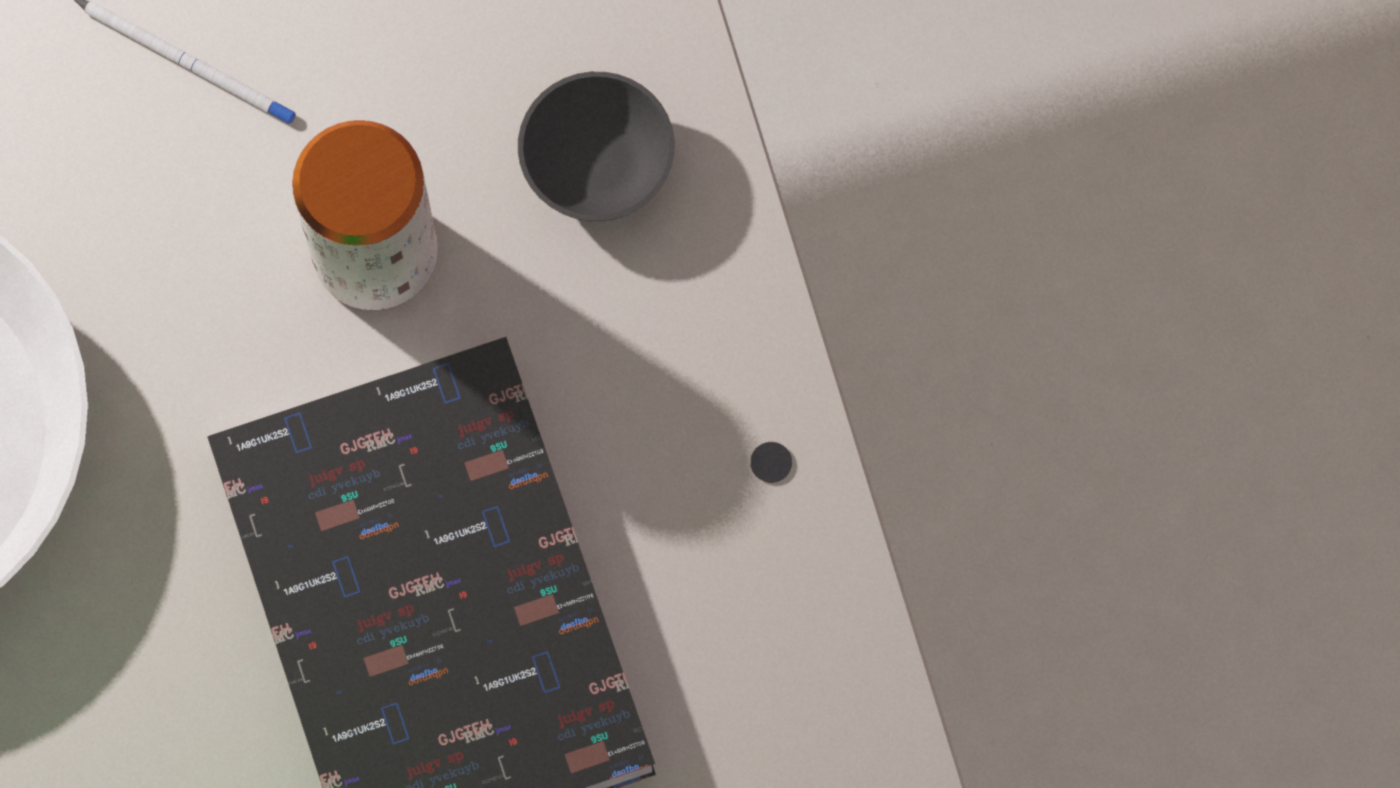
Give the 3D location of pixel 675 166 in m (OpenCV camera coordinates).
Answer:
(-0.013, -0.120, 2.467)

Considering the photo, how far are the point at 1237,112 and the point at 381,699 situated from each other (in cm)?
117.9

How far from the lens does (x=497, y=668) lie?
93.10 inches

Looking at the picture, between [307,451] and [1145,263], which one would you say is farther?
[1145,263]

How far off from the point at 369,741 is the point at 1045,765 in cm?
95.7

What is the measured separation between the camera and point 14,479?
2420 millimetres

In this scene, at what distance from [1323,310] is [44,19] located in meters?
1.14

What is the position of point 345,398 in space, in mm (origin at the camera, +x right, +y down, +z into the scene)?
(-182, 2, 2403)

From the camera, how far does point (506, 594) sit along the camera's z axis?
237.5 centimetres

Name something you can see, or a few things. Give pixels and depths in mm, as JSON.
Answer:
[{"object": "pen", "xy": [187, 61], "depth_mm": 2477}, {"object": "book", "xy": [431, 586], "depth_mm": 2376}]

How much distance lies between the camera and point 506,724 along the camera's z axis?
7.733 ft

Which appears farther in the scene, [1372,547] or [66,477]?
[1372,547]

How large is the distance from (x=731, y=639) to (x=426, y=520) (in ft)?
0.55

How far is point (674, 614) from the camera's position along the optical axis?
2403mm

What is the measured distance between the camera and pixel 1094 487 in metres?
3.27

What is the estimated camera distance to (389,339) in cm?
244.3

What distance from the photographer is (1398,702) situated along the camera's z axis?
323.0 centimetres
